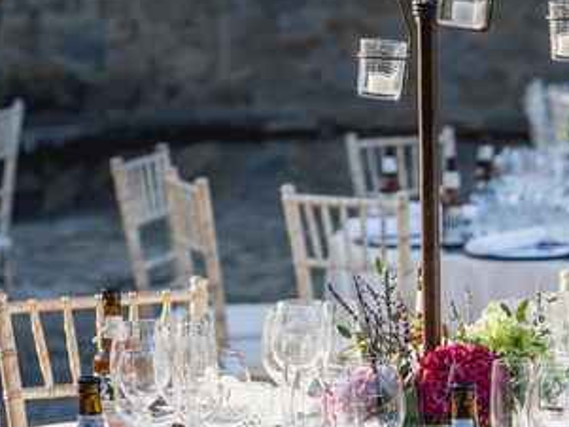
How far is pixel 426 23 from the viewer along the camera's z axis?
303 centimetres

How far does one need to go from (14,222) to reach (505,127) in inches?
133

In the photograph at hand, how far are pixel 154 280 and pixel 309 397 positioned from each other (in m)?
6.41

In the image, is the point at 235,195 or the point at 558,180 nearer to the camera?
the point at 558,180

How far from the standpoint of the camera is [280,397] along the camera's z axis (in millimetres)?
2758

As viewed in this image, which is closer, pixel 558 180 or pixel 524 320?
pixel 524 320

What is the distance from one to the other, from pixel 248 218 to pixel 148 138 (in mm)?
1298

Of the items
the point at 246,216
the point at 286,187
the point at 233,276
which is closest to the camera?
the point at 286,187

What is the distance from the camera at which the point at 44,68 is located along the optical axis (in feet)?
37.7

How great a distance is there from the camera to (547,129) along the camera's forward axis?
9777mm

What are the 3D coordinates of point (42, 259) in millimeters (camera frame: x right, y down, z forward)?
(-1141, 220, 9578)

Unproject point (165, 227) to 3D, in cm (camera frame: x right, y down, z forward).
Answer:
(-63, 8, 1069)

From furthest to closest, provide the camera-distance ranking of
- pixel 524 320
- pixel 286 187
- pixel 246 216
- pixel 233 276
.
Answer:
pixel 246 216
pixel 233 276
pixel 286 187
pixel 524 320

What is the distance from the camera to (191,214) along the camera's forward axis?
213 inches

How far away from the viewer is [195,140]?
12.3m

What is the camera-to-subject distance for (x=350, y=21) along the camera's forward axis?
1282 centimetres

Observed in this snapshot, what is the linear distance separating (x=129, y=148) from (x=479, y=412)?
919 centimetres

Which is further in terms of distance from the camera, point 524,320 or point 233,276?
point 233,276

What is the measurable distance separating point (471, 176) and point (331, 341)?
8.86m

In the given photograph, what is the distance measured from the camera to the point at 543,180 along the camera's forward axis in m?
5.97

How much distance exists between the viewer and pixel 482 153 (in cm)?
648

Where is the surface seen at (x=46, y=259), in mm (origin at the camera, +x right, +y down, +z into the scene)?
(-1124, 220, 9577)

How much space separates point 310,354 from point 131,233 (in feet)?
8.82
